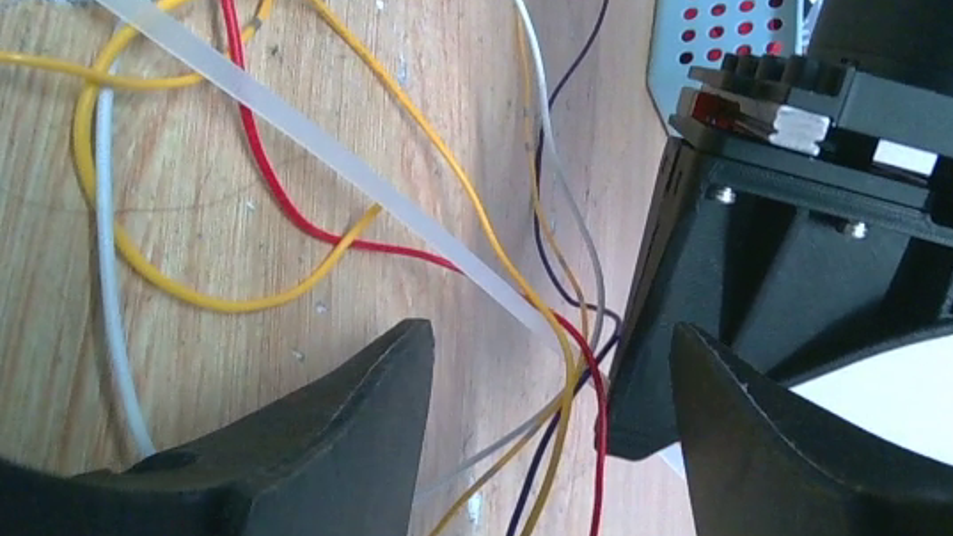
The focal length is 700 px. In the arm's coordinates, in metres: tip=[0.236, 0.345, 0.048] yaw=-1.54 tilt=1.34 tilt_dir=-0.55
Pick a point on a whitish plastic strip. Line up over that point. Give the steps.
Whitish plastic strip: at (226, 80)
Where the gripper would land: (375, 335)
Gap right in the image ≈ -0.049 m
Gap up in the image ≈ 0.048 m
Image right, in the arm's axes = (cos(yaw), sin(yaw)) = (cos(-1.54), sin(-1.54)) = (0.031, -1.000)
Image up, in the arm's axes = (-sin(yaw), cos(yaw)) = (1.000, 0.031)
Move = gap right · image right + gap up · image up = -0.049 · (0.031, -1.000) + 0.048 · (1.000, 0.031) = (0.046, 0.050) m
Goal = tip + move = (0.236, 0.345) + (0.046, 0.050) = (0.282, 0.395) m
Distance to move = √(0.046² + 0.050²) = 0.068 m
Lined up before moving (within 0.02 m)? 0.068 ≥ 0.02, so no
